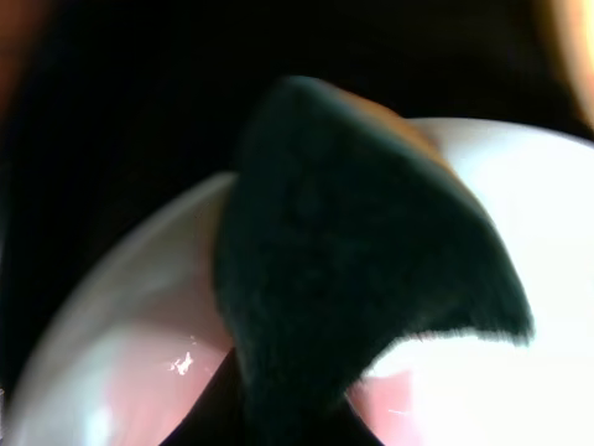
The camera is separated from the surface at (463, 63) by 9.7 centimetres.
The distance from the camera to the wet pink plate at (121, 371) comes out to 10.4 centimetres.
The distance separating the wet pink plate at (121, 371) and the surface at (463, 63) is roughly 11.5 centimetres.
The distance from the camera to the surface at (38, 426) comes out to 10.2 centimetres.
